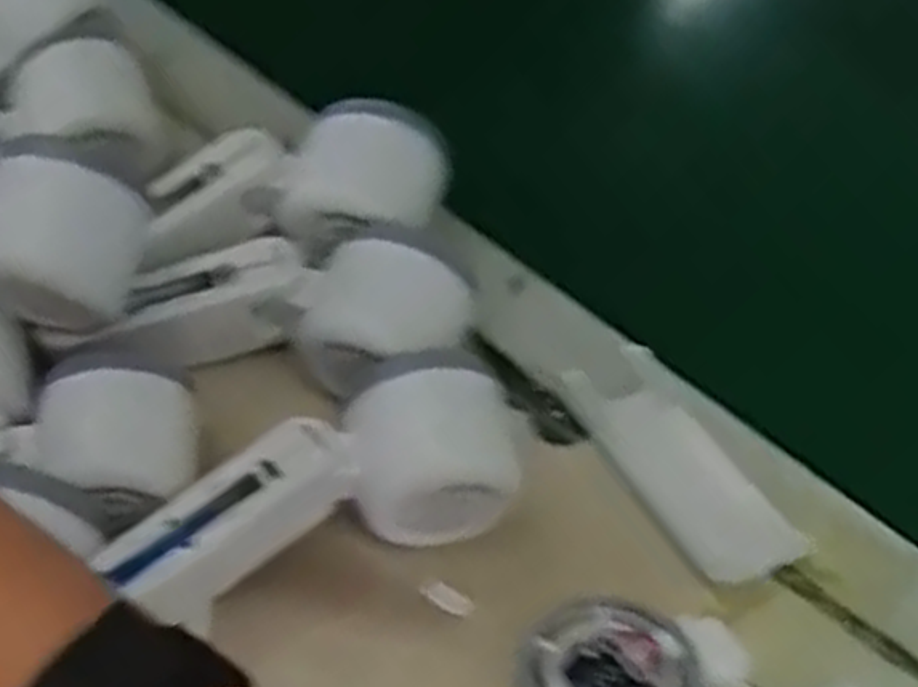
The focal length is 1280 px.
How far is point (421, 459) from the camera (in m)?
0.440
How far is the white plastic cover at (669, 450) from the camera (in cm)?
48.9
